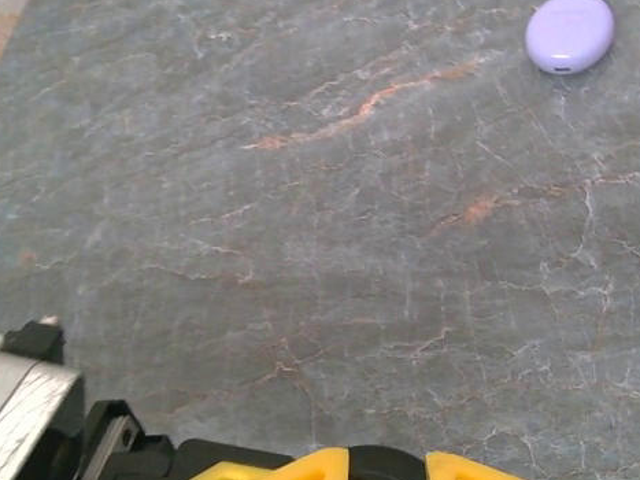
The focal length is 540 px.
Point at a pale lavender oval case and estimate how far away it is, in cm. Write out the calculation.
Position in the image: (570, 32)
Opposite edges: (526, 32), (613, 32)
Apparent size = 613 - 526 = 87 px
Real size ≈ 4.8 cm
Depth = focal length · real size / apparent size = 540 · 4.8 / 87 = 29.8 cm
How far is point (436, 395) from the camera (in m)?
0.289
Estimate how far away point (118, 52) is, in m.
0.484
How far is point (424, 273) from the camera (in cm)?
31.3
